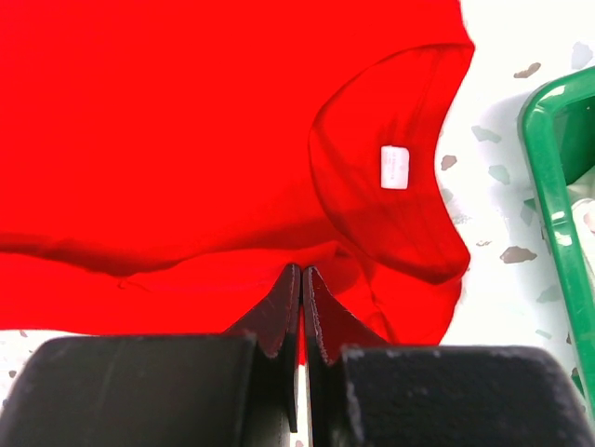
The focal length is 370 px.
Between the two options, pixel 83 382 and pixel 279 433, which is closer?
pixel 83 382

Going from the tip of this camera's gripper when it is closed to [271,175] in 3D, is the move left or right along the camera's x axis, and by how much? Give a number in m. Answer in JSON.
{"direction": "left", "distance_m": 0.023}

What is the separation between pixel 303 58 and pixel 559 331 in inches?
9.76

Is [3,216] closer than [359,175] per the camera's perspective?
No

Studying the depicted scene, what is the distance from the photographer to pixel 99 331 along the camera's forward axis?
1.102 ft

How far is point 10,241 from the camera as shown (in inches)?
13.67

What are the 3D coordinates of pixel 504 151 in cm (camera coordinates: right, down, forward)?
(12.2, -4.8, 22.1)

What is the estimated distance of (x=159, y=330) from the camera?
0.320m

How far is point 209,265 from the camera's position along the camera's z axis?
0.962 ft

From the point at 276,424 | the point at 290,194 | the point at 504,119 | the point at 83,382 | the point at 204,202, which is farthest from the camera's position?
the point at 204,202

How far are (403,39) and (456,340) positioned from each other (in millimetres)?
205

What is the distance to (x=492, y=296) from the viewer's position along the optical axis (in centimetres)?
24.8

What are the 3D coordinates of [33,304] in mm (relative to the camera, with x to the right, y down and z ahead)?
(-257, 71, 343)

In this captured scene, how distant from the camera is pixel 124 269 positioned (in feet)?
1.068

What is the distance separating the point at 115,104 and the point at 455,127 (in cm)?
24.8

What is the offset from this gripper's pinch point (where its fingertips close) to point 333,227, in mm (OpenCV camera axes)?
(21, -19, 109)

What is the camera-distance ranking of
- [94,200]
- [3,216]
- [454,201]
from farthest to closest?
[3,216]
[94,200]
[454,201]

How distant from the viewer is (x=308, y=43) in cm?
23.0

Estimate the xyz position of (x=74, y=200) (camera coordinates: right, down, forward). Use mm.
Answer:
(-205, -25, 323)

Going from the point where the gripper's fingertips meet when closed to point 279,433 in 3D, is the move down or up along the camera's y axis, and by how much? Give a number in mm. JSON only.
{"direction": "down", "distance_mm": 20}

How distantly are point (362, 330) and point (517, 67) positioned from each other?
0.660 ft

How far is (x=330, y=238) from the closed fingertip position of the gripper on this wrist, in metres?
0.113

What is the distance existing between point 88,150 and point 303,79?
0.193 meters

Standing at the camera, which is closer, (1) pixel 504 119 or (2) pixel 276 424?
(2) pixel 276 424

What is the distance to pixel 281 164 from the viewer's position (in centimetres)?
25.7

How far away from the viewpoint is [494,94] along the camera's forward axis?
0.703 ft
